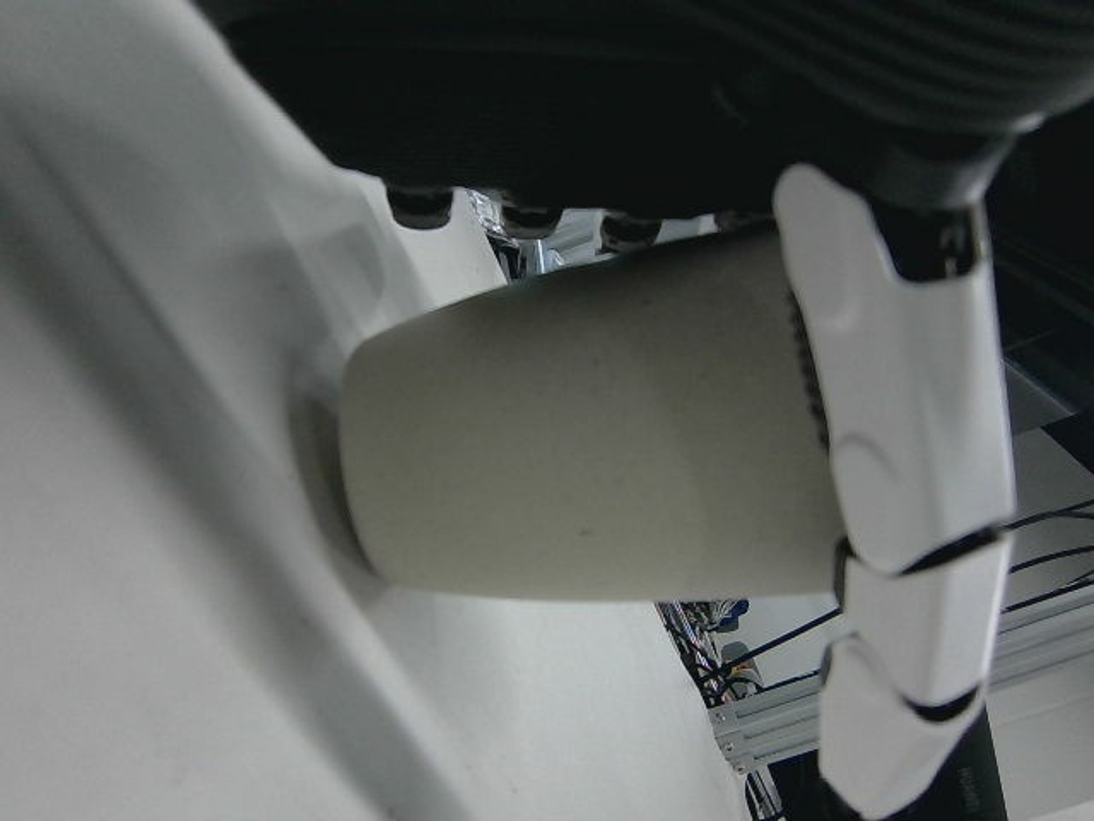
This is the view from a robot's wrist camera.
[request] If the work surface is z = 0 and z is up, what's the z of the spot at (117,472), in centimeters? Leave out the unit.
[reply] 0.0
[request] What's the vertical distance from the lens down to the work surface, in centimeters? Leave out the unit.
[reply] 6.9
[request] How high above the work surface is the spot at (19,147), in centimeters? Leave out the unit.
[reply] 0.0
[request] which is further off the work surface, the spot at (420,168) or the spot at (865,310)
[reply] spot at (865,310)
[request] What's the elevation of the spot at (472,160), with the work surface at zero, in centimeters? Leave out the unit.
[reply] 5.8
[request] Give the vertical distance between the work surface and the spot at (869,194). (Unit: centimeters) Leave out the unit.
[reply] 9.3
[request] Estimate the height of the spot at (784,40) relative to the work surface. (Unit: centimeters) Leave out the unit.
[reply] 8.9
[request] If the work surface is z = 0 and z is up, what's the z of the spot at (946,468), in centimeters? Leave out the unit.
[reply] 9.2
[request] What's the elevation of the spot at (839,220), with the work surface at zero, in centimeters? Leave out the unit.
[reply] 9.0
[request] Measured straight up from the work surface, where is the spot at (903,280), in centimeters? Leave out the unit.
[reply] 9.3
